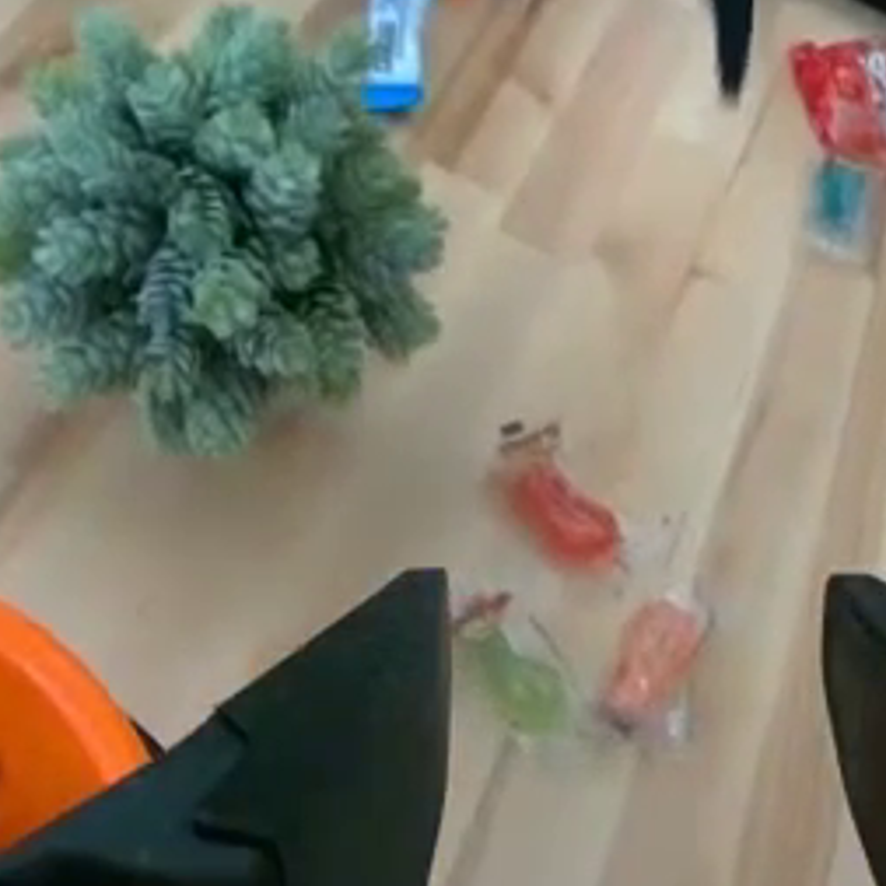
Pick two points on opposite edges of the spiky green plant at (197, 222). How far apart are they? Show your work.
Actual size ≈ 14.0 cm
Edges: (99, 12), (281, 399)
Size in pixels = sqrt((281 - 99)^2 + (399 - 12)^2) = 428 px
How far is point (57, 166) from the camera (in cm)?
32.1
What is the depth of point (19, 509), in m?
0.384
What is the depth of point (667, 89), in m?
0.594
